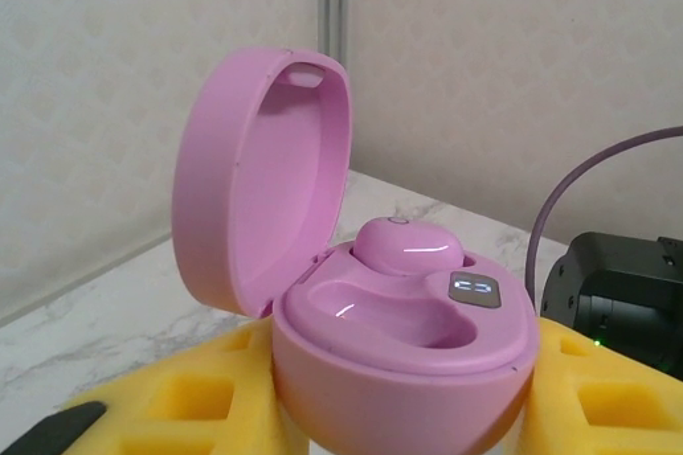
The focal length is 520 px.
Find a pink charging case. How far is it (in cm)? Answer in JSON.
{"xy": [416, 393], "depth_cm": 6.2}
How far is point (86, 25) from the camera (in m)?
0.507
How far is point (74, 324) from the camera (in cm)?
51.0
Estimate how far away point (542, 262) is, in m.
0.668
